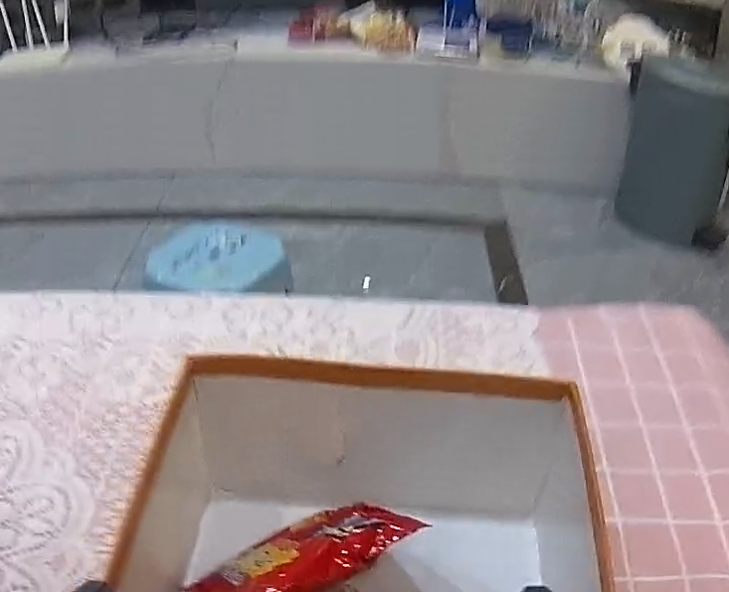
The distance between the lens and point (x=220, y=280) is 110.2cm.
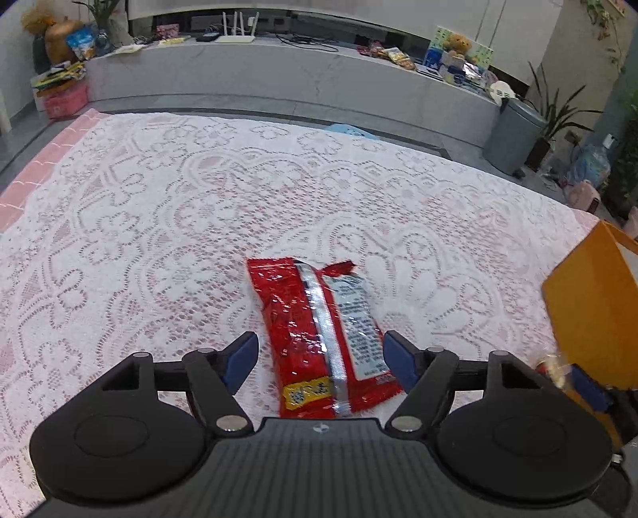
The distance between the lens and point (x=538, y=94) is 123.3cm.
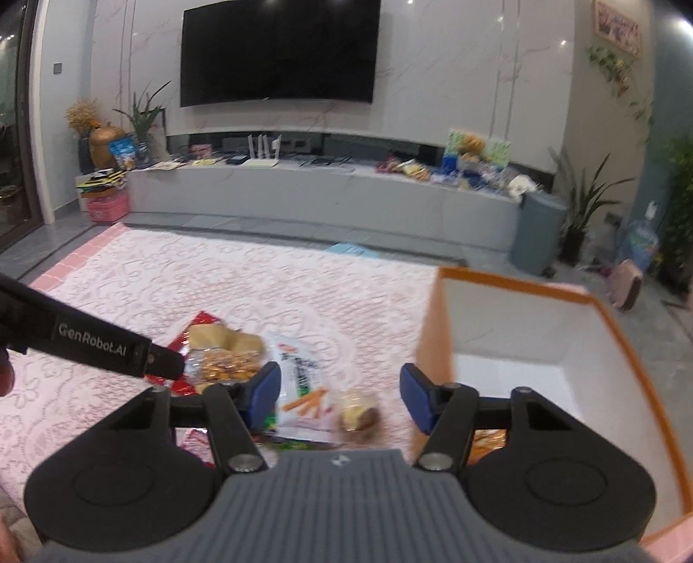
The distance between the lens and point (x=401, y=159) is 176.0cm.
